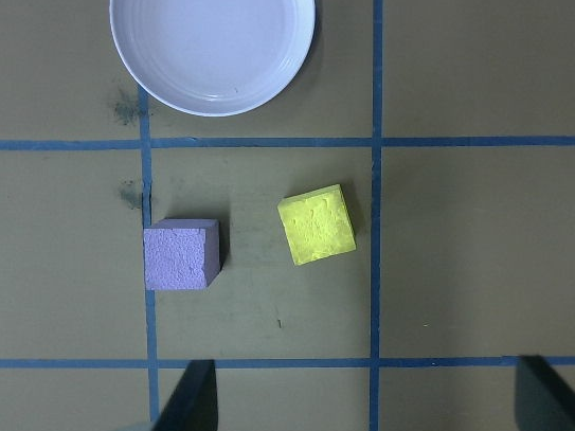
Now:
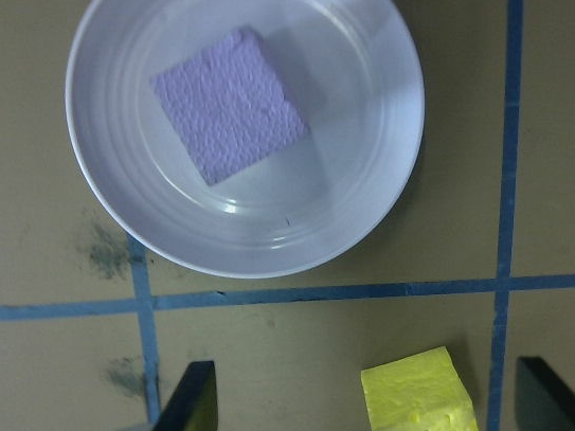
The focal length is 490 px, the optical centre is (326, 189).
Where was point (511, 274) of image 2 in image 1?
[382, 135]
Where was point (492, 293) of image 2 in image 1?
[370, 148]
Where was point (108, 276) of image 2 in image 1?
[124, 123]
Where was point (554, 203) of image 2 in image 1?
[408, 87]
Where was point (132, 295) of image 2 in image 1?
[138, 137]
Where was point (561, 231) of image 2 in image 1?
[414, 106]
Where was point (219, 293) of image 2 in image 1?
[193, 139]
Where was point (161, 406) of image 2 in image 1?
[151, 216]
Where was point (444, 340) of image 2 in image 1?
[339, 179]
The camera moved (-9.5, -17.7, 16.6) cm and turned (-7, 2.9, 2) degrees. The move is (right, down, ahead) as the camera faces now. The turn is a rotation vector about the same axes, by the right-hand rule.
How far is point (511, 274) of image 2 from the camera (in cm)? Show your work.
Match in image 1: (382, 135)
Lens distortion: small
With the camera's turn undone = (382, 135) rotated by (7, -2.9, -2) degrees = (355, 72)
Parallax in y = 72 - 274 = -202 px
Pixels from centre = 72 - 189 = -117 px
Depth = (focal length * move down - pixels from centre * move ahead) / parallax = (490 * (-17.7) - (-117) * 16.6) / (-202) = (-8673 - (-1942.2)) / (-202) = -6730.8 / (-202) = 33.3 cm
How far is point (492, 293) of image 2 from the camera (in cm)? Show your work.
Match in image 1: (370, 148)
Lens distortion: small
With the camera's turn undone = (370, 148) rotated by (7, -2.9, -2) degrees = (343, 86)
Parallax in y = 86 - 293 = -207 px
Pixels from centre = 86 - 189 = -103 px
Depth = (focal length * move down - pixels from centre * move ahead) / parallax = (490 * (-17.7) - (-103) * 16.6) / (-207) = (-8673 - (-1709.8)) / (-207) = -6963.2 / (-207) = 33.6 cm
